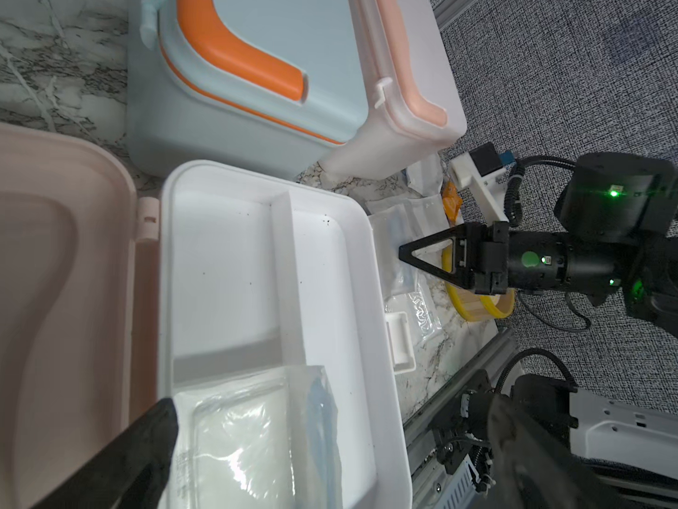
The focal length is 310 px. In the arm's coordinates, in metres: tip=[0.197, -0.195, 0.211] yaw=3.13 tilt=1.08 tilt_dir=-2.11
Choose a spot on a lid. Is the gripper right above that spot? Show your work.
Lid: pixel (256, 30)
Where the gripper would land: (208, 398)
Error right in the picture ≈ -0.017 m (as if seen from straight overhead; perspective puts the point's pixel right of the landing spot)
Error up in the picture ≈ 0.188 m
Picture right, in the arm's axes = (cos(yaw), sin(yaw)) = (cos(3.13), sin(3.13)) = (-1.000, 0.012)
Picture up, in the arm's axes = (-sin(yaw), cos(yaw)) = (-0.012, -1.000)
Move = error right * picture right + error up * picture up = -0.017 * (-1.000, 0.012) + 0.188 * (-0.012, -1.000) = (0.015, -0.188) m
Target = tip + move = (0.197, -0.195) + (0.015, -0.188) = (0.212, -0.383) m
Distance to move = sqrt(0.015^2 + (-0.188)^2) = 0.189 m
Lined up (within 0.02 m)? 0.189 >= 0.02, so no
